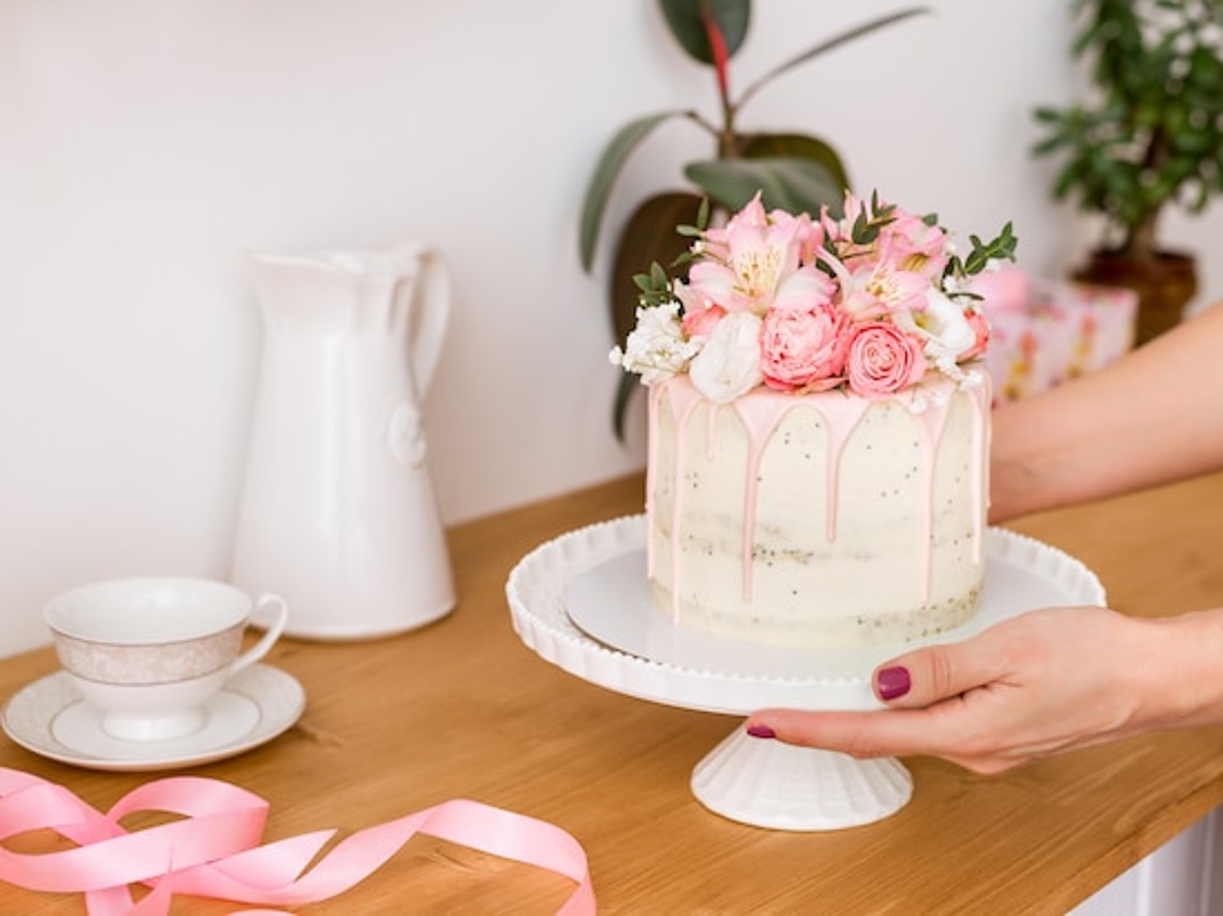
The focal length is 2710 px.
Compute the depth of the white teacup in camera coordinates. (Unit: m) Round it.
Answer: 1.4m
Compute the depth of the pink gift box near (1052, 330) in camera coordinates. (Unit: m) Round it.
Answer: 2.0m
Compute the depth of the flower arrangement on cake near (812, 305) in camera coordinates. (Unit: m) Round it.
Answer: 1.3m
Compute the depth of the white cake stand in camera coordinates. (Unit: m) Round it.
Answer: 1.3m
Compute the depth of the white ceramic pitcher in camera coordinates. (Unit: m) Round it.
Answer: 1.6m
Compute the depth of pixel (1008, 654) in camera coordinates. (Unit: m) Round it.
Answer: 1.3m
